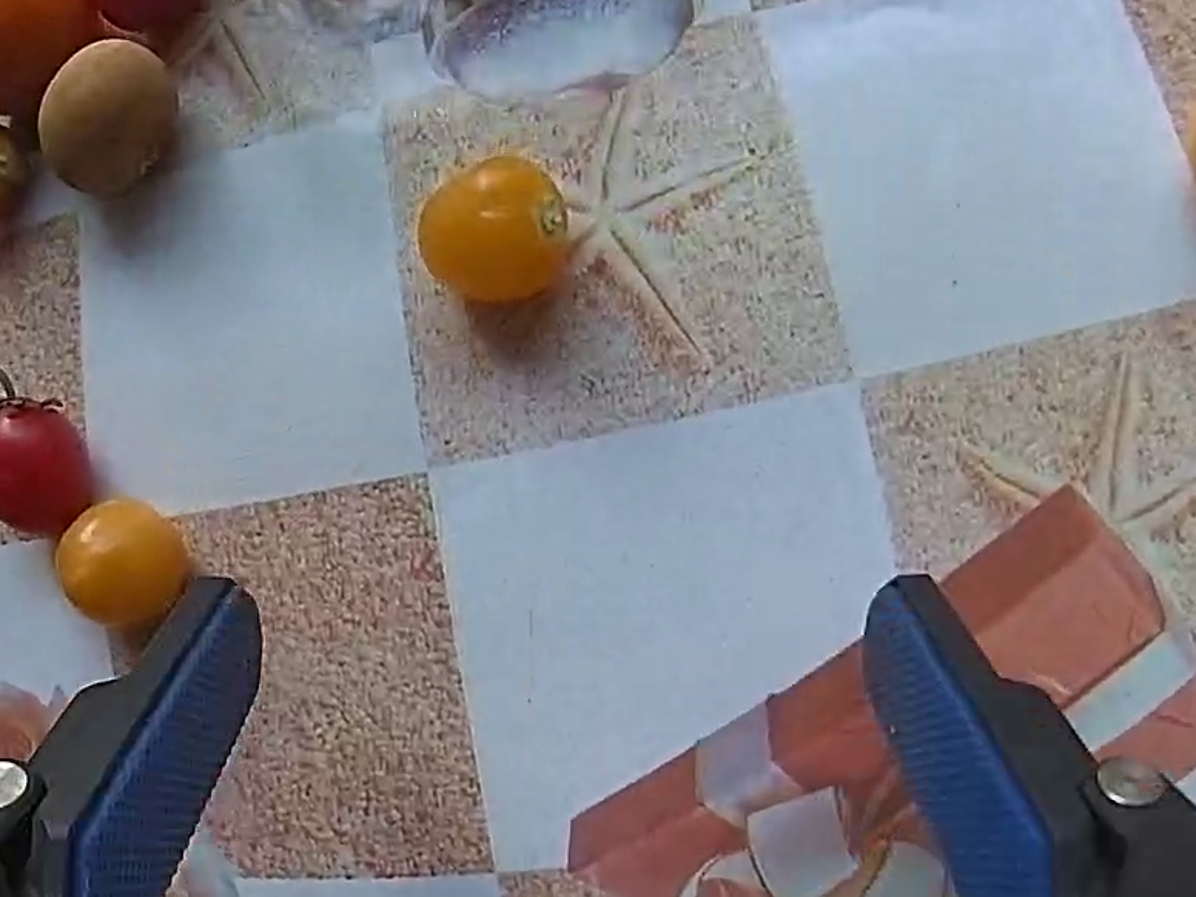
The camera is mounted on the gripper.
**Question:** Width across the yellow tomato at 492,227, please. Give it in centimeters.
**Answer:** 2.2

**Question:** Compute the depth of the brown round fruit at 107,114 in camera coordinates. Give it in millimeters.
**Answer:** 148

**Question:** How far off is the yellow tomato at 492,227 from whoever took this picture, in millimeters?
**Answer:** 132

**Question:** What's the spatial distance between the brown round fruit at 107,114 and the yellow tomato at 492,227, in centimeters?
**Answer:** 7.5

